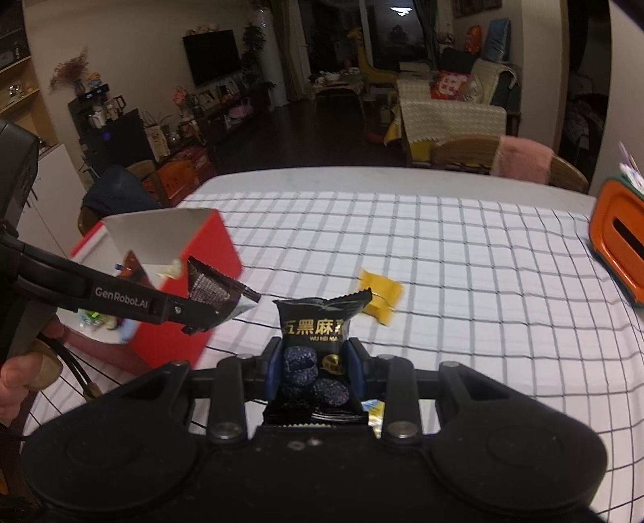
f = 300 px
Operator: So how far away from us is pixel x=186, y=163 in this picture? Give it in metres. Leave out the unit.
Robot: 2.04
Operator: How far away from the viewer does pixel x=415, y=365 sit? Give it in metres. Leave out the unit.
Robot: 0.29
Operator: distance camera pixel x=269, y=137
Give it in metres. Leave out the unit.
Robot: 3.04
Operator: Please determine how far apart pixel x=415, y=365 and pixel x=494, y=262 are. Give it in metres. Leave out the unit.
Robot: 0.20
Operator: Report the depth value at pixel x=337, y=273. Give it in metres. Leave out the unit.
Robot: 0.40
